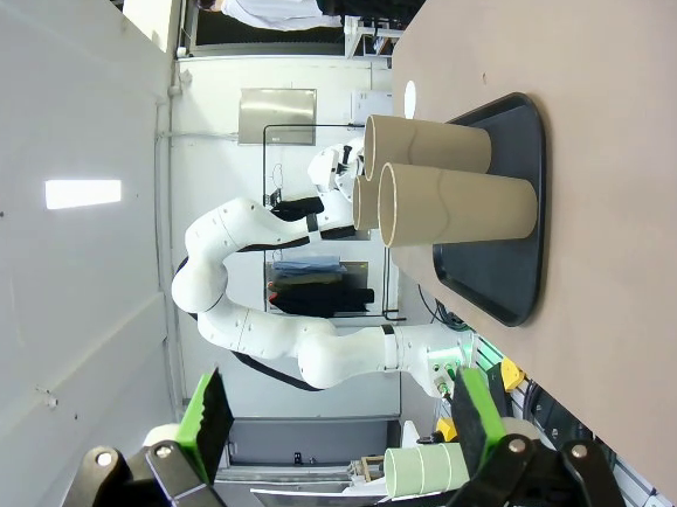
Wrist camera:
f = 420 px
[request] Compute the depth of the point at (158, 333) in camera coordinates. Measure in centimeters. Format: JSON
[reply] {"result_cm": 377.4}
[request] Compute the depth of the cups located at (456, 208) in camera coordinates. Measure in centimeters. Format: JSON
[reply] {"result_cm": 39.6}
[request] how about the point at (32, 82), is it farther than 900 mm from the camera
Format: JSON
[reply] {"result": true}
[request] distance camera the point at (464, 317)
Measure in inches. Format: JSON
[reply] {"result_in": 24.2}
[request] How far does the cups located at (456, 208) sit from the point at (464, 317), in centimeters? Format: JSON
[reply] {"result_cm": 27.0}
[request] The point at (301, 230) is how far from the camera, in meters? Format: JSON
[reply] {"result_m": 0.976}
